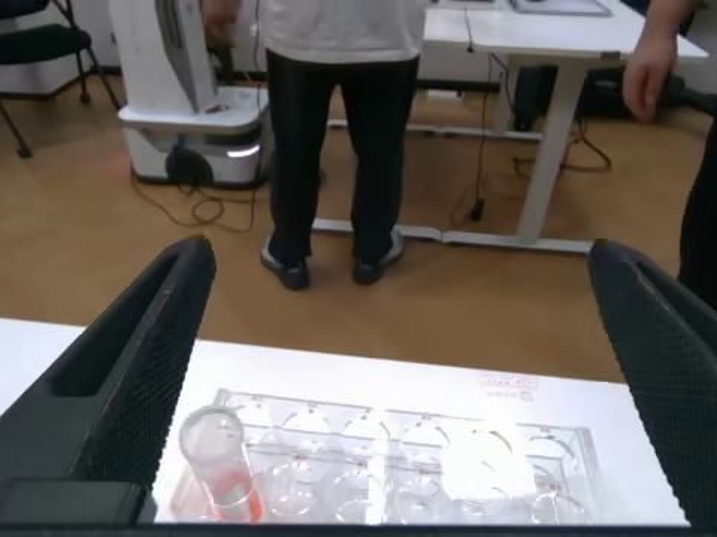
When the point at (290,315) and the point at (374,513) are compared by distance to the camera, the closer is the point at (374,513).
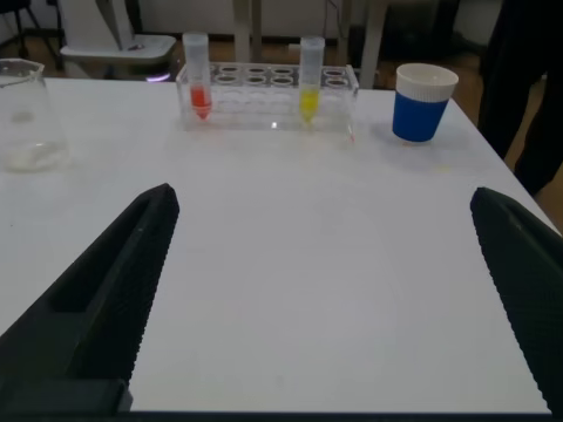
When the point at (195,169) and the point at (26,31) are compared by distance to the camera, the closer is the point at (195,169).
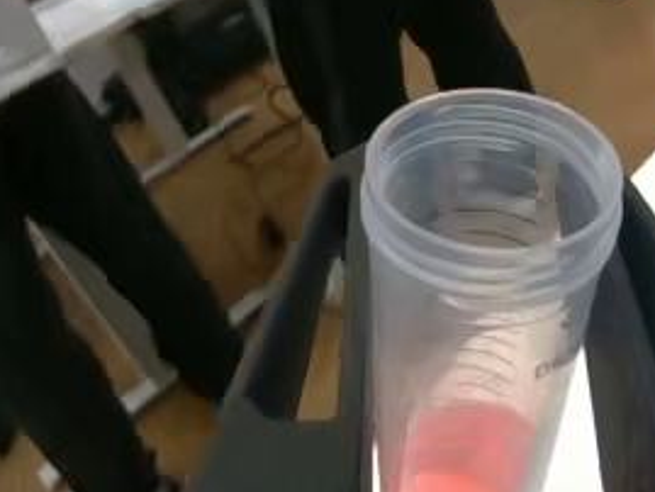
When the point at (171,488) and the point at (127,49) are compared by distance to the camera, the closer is the point at (171,488).
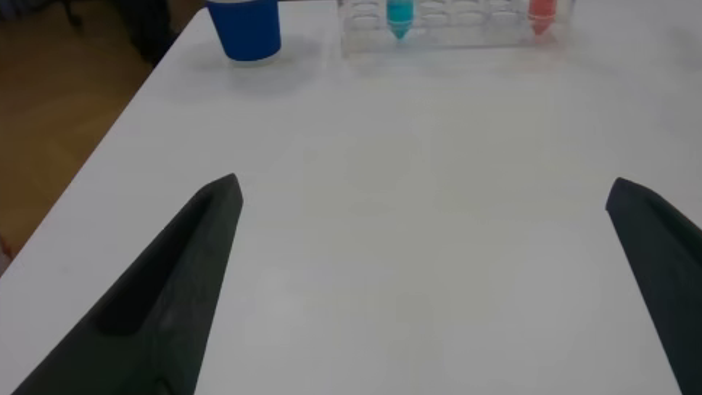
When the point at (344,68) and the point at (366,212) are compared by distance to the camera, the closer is the point at (366,212).
